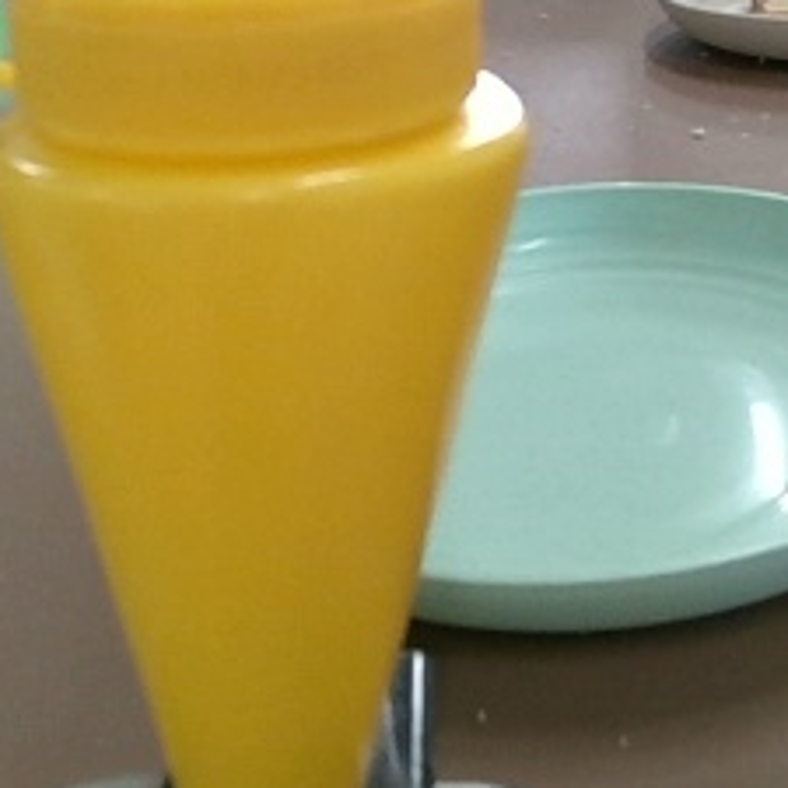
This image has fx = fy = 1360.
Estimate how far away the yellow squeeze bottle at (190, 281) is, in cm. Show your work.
Real span ≈ 3.5 cm
Edge pixels: (0, 243), (470, 339)
Span in pixels = sqrt((470 - 0)^2 + (339 - 243)^2) = 480 px
Depth = focal length * real span / span in pixels = 1360 * 3.5 / 480 = 9.9 cm
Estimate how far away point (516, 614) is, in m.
0.243
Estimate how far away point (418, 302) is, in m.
0.097
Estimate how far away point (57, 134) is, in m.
0.094
